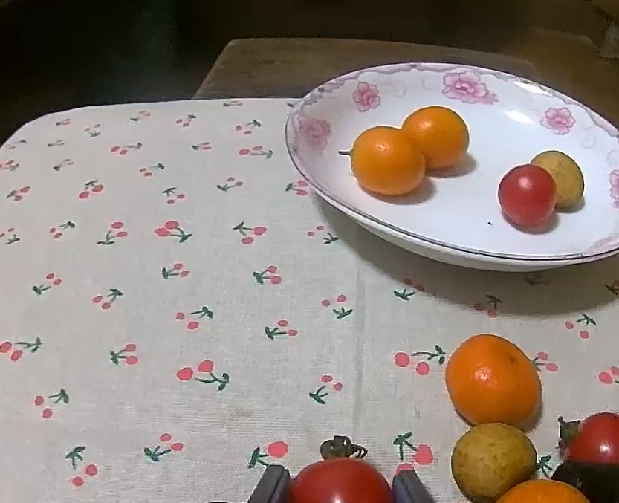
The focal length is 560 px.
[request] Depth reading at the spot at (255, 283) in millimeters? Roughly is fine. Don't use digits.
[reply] two hundred thirty-two millimetres
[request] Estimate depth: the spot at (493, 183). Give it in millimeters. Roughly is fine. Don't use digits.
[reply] two hundred eighty millimetres
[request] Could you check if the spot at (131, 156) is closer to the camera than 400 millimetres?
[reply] yep
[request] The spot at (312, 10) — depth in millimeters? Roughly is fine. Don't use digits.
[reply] nine hundred eighty-two millimetres
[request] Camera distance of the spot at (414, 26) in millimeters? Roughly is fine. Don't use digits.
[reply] nine hundred ninety-eight millimetres
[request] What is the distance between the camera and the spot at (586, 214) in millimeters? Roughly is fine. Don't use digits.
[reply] two hundred fifty-seven millimetres
